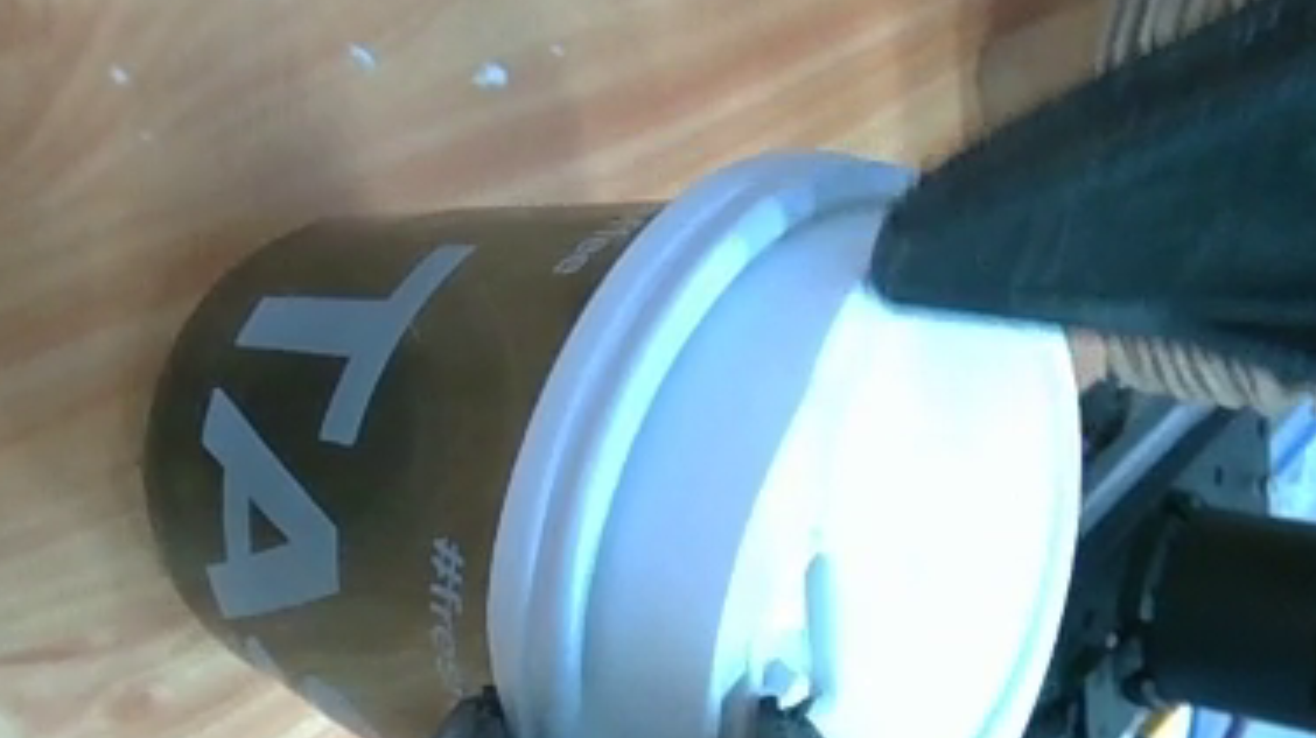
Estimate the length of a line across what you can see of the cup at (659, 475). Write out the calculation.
True size ≈ 6.6 cm
Opposite edges: (488, 685), (904, 175)
Size in the image = √((904 − 488)² + (685 − 175)²) = 658 px
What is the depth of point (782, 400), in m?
0.135
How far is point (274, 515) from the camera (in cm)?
18.4
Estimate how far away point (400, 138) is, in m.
0.230
